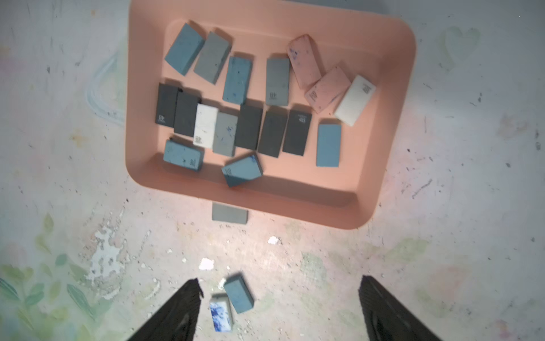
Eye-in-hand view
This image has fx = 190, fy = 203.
Input: If you extend the line from the pale eraser at pixel (207,112) through the black eraser at pixel (299,118) beyond the black eraser at pixel (299,118), does it keep heading right or left horizontally?
Options: right | left
Output: right
Input: Does the blue eraser at pixel (188,44) lie within pixel columns 0 to width / 2?
Options: yes | no
Output: yes
Input: Would a robot be mistaken if it reported that the pale eraser at pixel (207,112) appears right of the black eraser at pixel (299,118) in the camera image?
Options: yes | no
Output: yes
